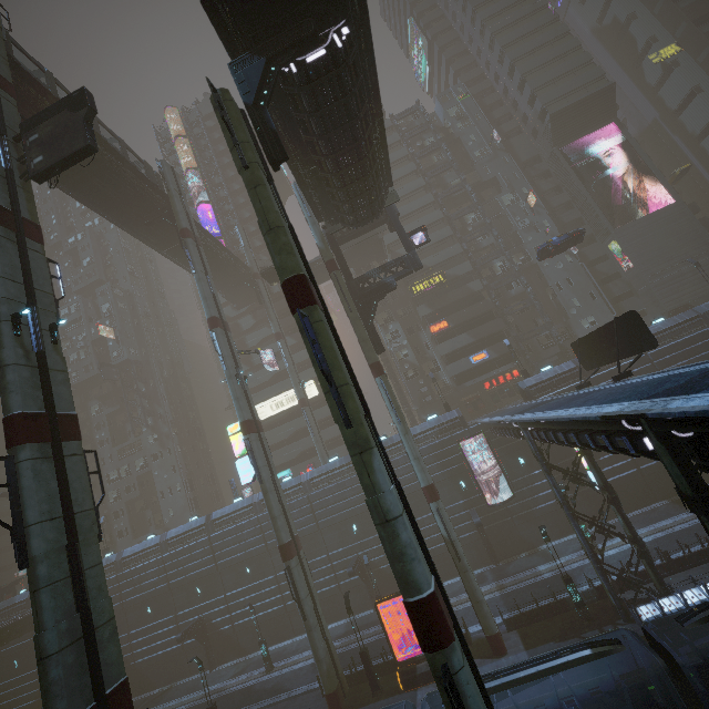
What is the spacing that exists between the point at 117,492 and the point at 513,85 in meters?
88.4

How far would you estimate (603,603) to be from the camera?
71.1 ft

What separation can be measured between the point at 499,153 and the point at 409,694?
63.2 m

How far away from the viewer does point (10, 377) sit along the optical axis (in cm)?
1204

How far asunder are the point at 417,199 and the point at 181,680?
209 ft

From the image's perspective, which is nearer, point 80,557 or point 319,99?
point 80,557

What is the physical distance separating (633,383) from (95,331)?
72.5 meters

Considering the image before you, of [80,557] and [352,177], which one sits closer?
[80,557]

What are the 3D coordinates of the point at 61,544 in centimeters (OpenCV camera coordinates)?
(-925, 600, 1120)

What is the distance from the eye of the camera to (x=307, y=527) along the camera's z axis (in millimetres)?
36594

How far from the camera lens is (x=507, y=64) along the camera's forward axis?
172 feet

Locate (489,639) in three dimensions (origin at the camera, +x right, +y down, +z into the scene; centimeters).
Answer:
(801, 1697, 2109)

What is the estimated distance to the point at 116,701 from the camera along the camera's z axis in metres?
10.7

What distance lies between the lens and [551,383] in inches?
1390

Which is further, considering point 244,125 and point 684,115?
point 684,115

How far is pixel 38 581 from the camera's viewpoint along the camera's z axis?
10398 millimetres

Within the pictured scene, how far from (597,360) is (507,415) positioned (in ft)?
23.0

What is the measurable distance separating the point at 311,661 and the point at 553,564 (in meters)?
21.2

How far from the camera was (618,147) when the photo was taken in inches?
2029

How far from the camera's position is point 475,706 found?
778 cm

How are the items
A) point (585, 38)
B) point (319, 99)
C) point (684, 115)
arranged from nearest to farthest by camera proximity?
point (319, 99) → point (684, 115) → point (585, 38)

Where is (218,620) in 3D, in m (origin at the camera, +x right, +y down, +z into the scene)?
(-14.00, 27.48, 36.56)

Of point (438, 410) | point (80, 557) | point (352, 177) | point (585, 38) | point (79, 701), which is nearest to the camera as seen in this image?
point (79, 701)
